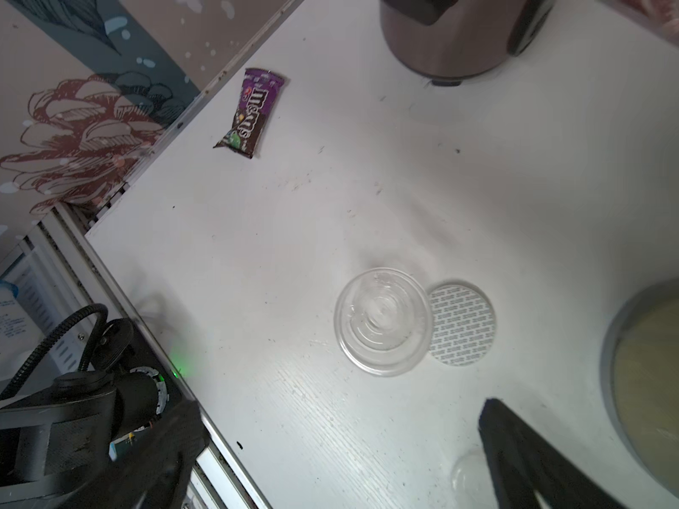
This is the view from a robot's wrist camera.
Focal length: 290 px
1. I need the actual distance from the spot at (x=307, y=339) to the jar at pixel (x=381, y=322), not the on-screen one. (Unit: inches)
Around 3.7in, point to point.
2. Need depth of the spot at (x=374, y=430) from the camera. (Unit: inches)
Its depth is about 13.0in.
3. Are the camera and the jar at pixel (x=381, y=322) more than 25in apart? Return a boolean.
False
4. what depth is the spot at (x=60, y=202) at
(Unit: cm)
Around 45.0cm.
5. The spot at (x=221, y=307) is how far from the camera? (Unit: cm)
I'd estimate 38.2cm.
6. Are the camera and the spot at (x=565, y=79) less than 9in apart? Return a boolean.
False
